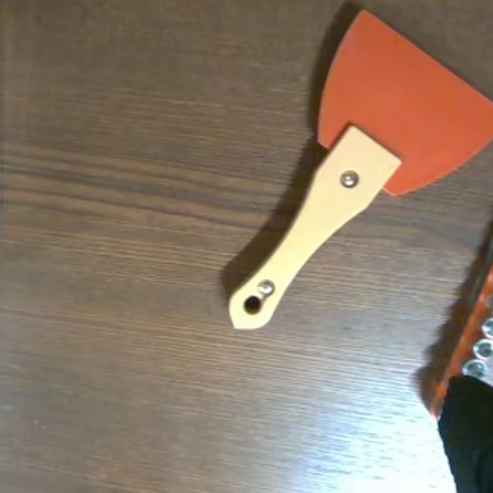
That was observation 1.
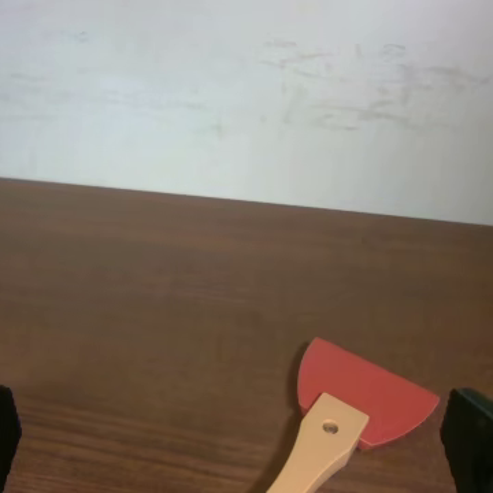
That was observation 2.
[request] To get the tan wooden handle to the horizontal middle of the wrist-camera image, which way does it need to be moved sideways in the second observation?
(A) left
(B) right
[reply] (A)
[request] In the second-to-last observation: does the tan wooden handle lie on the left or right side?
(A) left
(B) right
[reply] (B)
